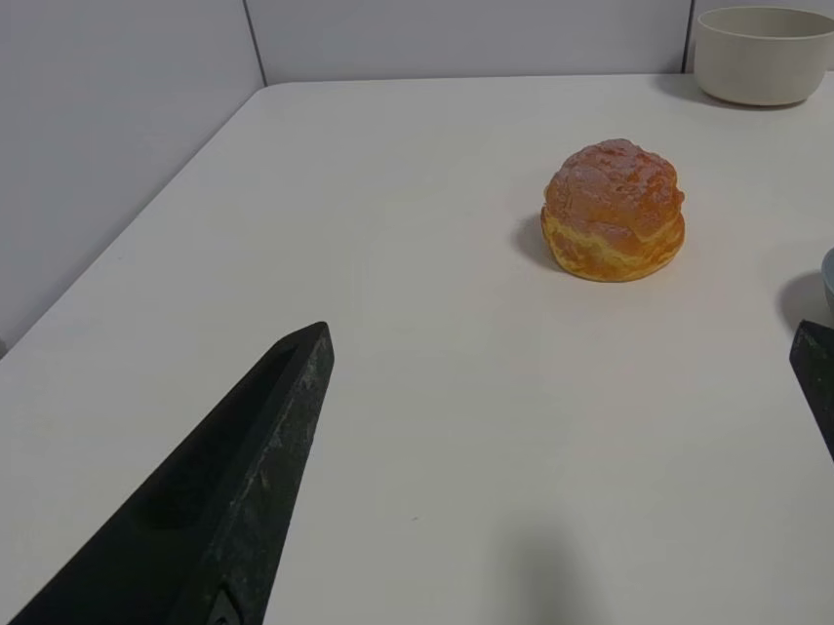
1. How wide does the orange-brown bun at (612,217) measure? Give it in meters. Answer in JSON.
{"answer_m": 0.070}
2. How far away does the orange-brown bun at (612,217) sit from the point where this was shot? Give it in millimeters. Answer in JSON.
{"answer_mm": 306}
